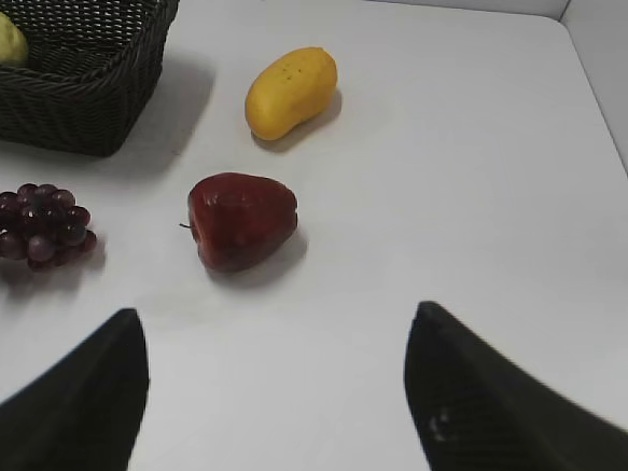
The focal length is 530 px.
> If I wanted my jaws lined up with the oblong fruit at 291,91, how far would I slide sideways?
right by 0.7 inches
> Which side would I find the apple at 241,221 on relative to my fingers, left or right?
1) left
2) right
1)
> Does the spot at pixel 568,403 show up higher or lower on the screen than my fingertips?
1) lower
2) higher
1)
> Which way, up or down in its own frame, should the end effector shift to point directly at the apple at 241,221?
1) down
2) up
1)
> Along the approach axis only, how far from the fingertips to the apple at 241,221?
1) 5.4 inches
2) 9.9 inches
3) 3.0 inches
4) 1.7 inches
2)
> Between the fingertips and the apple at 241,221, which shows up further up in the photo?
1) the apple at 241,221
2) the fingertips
1)
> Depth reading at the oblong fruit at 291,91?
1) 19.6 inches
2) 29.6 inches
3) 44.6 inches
1)
